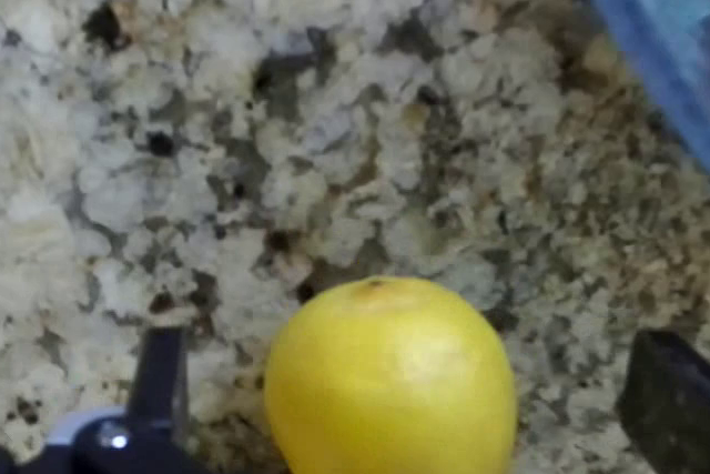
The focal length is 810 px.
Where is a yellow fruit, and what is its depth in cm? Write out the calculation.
Location: (388, 383)
Edges: (271, 425), (512, 388)
Size in the image = sqrt((512 - 271)^2 + (425 - 388)^2) = 244 px
Real size: about 5.2 cm
Depth = focal length * real size / size in the image = 810 * 5.2 / 244 = 17.3 cm
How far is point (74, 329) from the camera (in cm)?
20.7
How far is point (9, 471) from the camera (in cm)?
10.7
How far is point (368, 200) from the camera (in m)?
0.201
